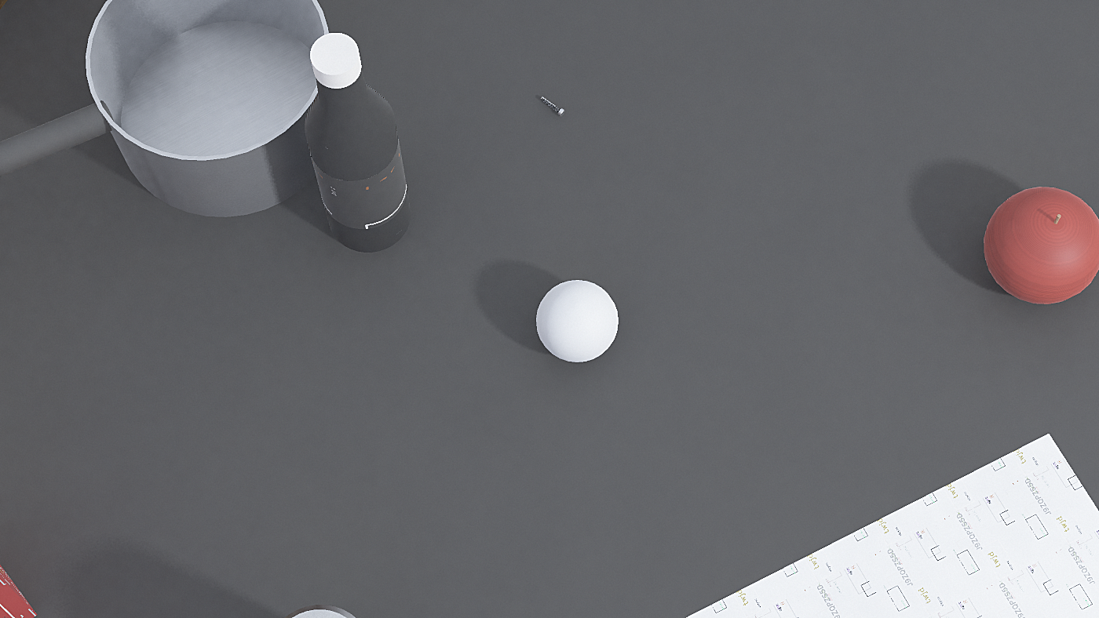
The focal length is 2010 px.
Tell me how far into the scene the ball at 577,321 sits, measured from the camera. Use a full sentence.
The camera is separated from the ball at 577,321 by 1.36 m.
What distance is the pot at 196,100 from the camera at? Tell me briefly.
The pot at 196,100 is at a depth of 1.49 m.
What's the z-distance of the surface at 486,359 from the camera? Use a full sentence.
The surface at 486,359 has a depth from the camera of 1.41 m.
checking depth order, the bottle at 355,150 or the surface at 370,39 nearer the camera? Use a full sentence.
Between the bottle at 355,150 and the surface at 370,39, the one that comes first in depth is the bottle at 355,150.
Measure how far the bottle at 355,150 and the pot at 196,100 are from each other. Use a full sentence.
In the real scene, the bottle at 355,150 and the pot at 196,100 are separated by 0.23 m, point to point.
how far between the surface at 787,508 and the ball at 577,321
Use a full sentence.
Measured point to point, the surface at 787,508 and the ball at 577,321 are 0.19 m apart.
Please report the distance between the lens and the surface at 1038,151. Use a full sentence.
Along the camera's viewing axis, the surface at 1038,151 is 1.47 m out.
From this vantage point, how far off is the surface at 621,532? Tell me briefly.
The surface at 621,532 is at a depth of 1.36 m.
